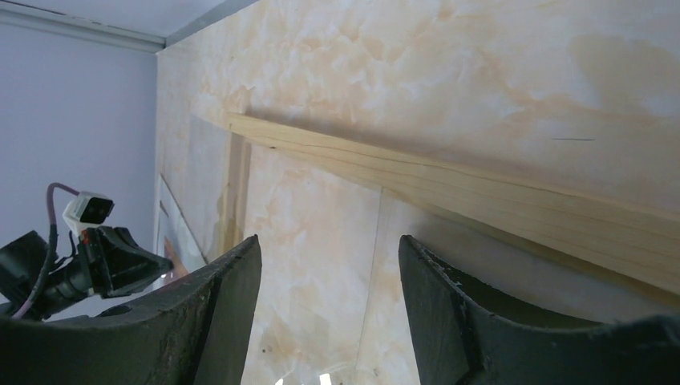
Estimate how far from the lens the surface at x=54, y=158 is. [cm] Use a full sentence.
The depth of the surface at x=54, y=158 is 63.8 cm.
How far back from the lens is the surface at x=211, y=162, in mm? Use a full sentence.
The z-distance from the camera to the surface at x=211, y=162 is 377 mm.
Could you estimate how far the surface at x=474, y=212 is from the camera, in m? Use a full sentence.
In this image, the depth of the surface at x=474, y=212 is roughly 0.119 m.
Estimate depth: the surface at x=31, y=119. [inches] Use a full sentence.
The surface at x=31, y=119 sits 23.9 in from the camera.
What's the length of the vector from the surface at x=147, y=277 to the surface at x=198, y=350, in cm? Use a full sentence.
The surface at x=198, y=350 lies at a distance from the surface at x=147, y=277 of about 46.3 cm.
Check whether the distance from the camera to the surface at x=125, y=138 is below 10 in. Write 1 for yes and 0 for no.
0
